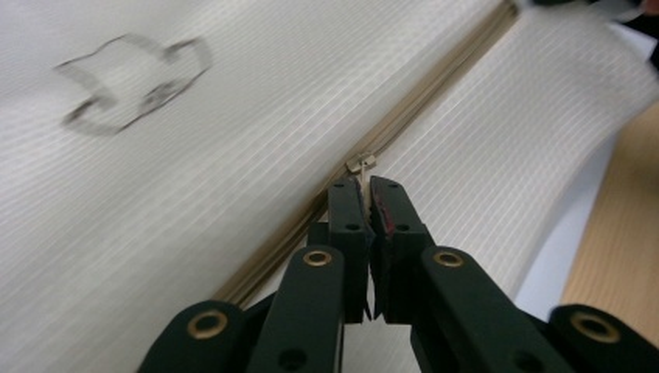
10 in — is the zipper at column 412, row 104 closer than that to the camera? yes
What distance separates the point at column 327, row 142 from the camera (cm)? Close to 12 cm.
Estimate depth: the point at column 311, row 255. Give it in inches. The camera is 3 in from the point at column 311, row 255.
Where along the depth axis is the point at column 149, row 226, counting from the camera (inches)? Somewhere near 4 in.
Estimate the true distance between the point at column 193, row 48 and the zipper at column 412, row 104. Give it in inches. Estimated: 5 in.
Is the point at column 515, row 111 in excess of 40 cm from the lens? no
